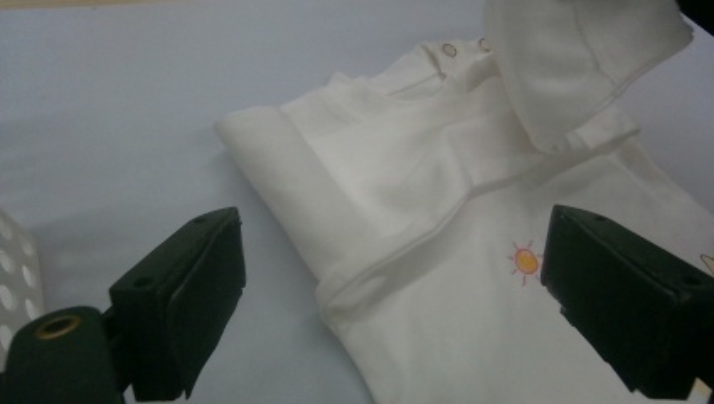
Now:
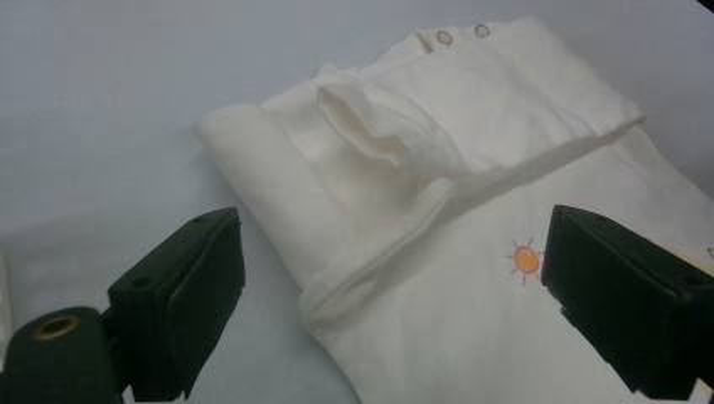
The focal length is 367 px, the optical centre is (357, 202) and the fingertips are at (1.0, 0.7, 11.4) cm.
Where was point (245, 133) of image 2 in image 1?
[265, 133]
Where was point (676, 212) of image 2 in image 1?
[670, 220]
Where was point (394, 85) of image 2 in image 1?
[401, 92]
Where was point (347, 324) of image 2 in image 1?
[359, 315]
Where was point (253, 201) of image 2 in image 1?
[272, 196]
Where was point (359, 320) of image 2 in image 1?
[370, 313]
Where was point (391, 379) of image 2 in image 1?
[398, 371]
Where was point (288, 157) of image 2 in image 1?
[306, 156]
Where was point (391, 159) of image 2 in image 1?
[402, 160]
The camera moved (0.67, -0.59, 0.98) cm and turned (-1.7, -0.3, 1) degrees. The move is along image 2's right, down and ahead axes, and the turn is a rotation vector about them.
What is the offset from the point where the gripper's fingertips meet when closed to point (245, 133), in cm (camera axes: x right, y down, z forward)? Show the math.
Match in image 1: (265, 133)
Lens distortion: small
Corrected for the turn = (265, 133) rotated by (1.7, 0.3, -1) degrees = (265, 123)
Parallax in x = 265 - 245 = 20 px
Pixels from centre = 265 - 357 = -92 px
Depth = (focal length * move right - pixels from centre * move ahead) / parallax = (367 * 0.67 - (-92) * 0.98) / 20 = (245.89 - (-90.16)) / 20 = 336.05 / 20 = 16.8 cm
Right of the camera = (x - centre x) * depth / focal length = (245 - 357) * 16.8 / 367 = -5.1 cm
Down from the camera = (y - centre y) * depth / focal length = (133 - 202) * 16.8 / 367 = -3.2 cm
From the fingertips = (right, down, depth) - fingertips = (-5.1, -3.2, 16.8) - (1.0, 0.7, 11.4) = (-6.1, -3.9, 5.4) cm
Between the fingers? no
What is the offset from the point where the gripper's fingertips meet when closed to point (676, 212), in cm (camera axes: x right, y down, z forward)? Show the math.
Match in image 1: (670, 220)
Lens distortion: small
Corrected for the turn = (670, 220) rotated by (1.7, 0.3, -1) degrees = (673, 204)
Parallax in y = 204 - 212 = -8 px, too small to triangulate
Depth: about 23.3 cm
Right of the camera: about 20.5 cm
Down from the camera: about 0.7 cm
From the fingertips = (right, down, depth) - fingertips = (20.5, 0.7, 23.3) - (1.0, 0.7, 11.4) = (19.5, 0.0, 11.9) cm
Between the fingers? no
